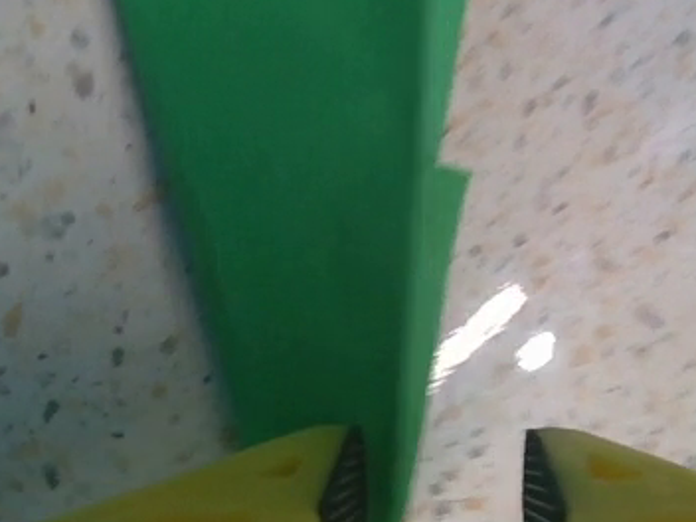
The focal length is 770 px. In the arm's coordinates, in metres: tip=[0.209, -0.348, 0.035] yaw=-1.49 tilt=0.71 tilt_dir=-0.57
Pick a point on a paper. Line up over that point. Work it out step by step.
Paper: pixel (295, 68)
Spot straight below the gripper: (383, 431)
Gap right in the image ~ -0.014 m
Gap up in the image ~ 0.051 m
Image right, in the arm's axes = (cos(yaw), sin(yaw)) = (cos(-1.49), sin(-1.49)) = (0.081, -0.997)
Image up, in the arm's axes = (-sin(yaw), cos(yaw)) = (0.997, 0.081)
Move = gap right * image right + gap up * image up = -0.014 * (0.081, -0.997) + 0.051 * (0.997, 0.081) = (0.050, 0.018) m
Goal = tip + move = (0.209, -0.348) + (0.050, 0.018) = (0.259, -0.330) m
Length of the move = sqrt(0.050**2 + 0.018**2) = 0.053 m
Lined up to begin with (within 0.02 m)? 0.053 >= 0.02, so no
